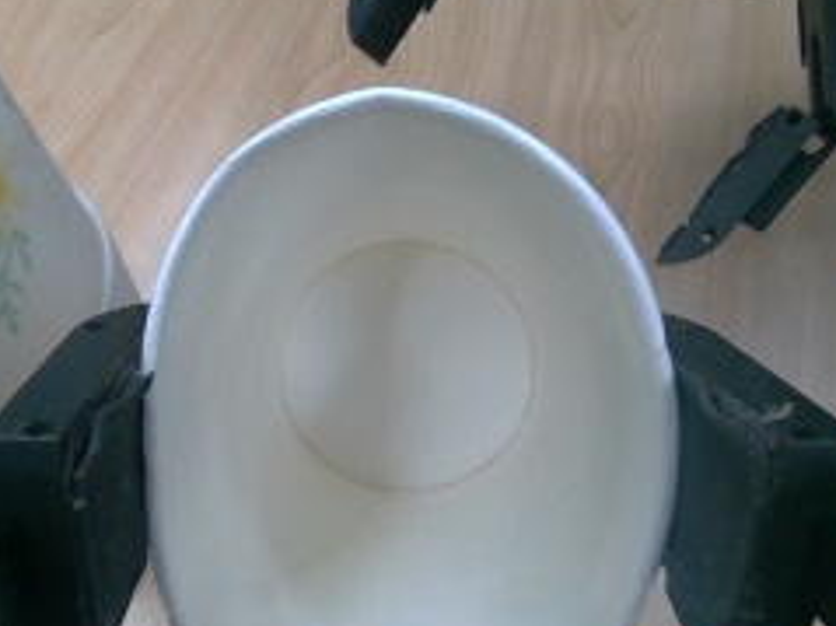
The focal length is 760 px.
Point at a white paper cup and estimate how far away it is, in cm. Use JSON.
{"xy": [414, 456], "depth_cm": 13.0}
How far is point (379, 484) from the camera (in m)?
0.13
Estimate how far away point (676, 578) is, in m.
0.09
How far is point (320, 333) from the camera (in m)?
0.12
